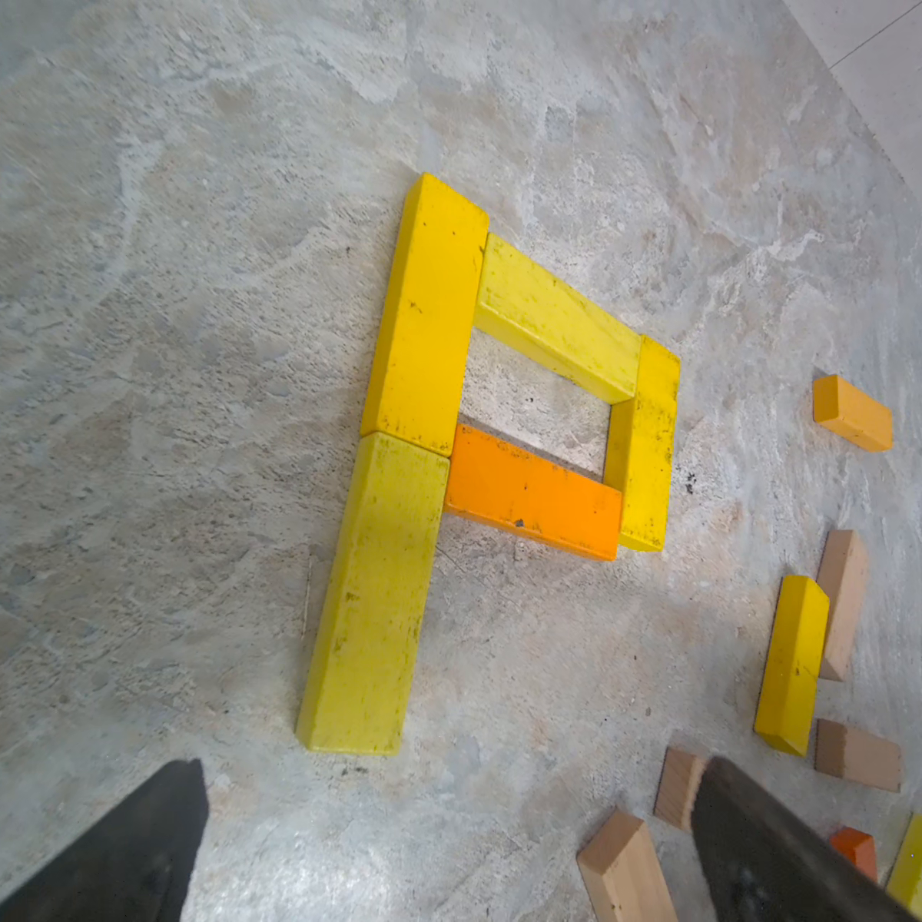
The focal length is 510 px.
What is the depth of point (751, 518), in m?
0.291
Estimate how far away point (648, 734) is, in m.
0.227
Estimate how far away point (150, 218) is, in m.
0.141
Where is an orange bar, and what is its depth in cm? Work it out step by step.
Location: (533, 492)
Endpoints: (521, 536), (546, 459)
Span in pixels = √((546 − 521)² + (536 − 459)²) = 81 px
True span ≈ 2.9 cm
Depth = focal length × true span / span in pixels = 510 × 2.9 / 81 = 18.3 cm
